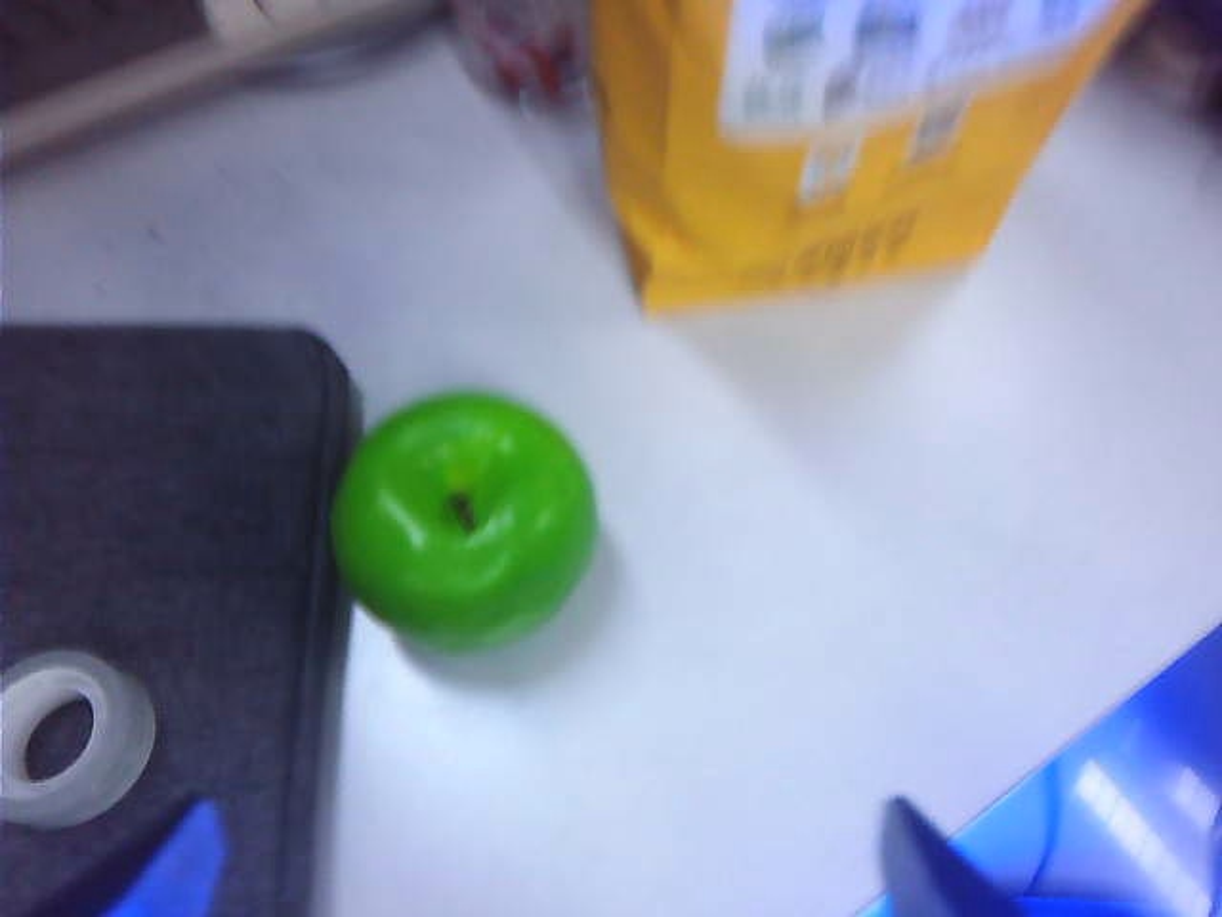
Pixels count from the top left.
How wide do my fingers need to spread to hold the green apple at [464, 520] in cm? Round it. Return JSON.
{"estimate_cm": 7}
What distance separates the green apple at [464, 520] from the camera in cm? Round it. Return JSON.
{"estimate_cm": 24}
